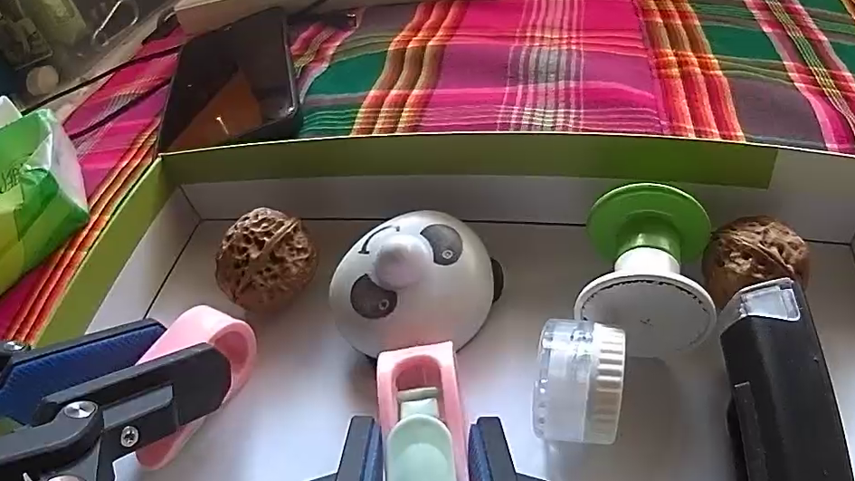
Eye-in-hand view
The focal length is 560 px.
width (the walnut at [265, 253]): 31 mm.
